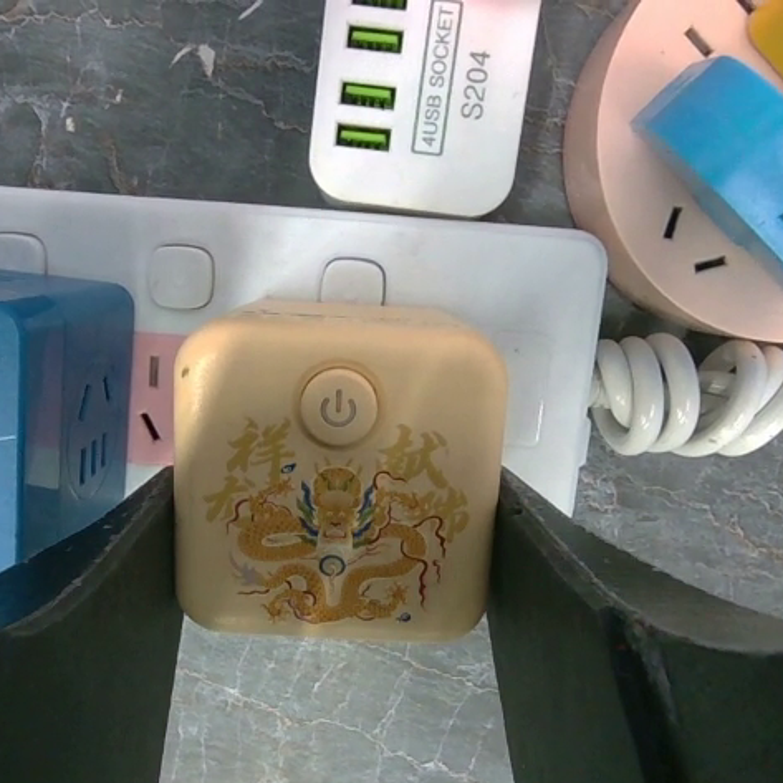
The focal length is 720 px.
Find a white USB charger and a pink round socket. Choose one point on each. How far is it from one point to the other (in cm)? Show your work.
White USB charger: at (422, 58), depth ~ 16.3 cm
Pink round socket: at (633, 202), depth ~ 16.9 cm
Gap in the image plane ~ 5.9 cm
Depth gap = 16.9 - 16.3 = 0.6 cm
Straight-line distance = sqrt(gap in the image plane**2 + depth gap**2) = sqrt(5.9**2 + 0.6**2) = 5.9 cm
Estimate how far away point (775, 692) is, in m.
0.049
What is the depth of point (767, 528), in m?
0.212
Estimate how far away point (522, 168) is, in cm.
19.5
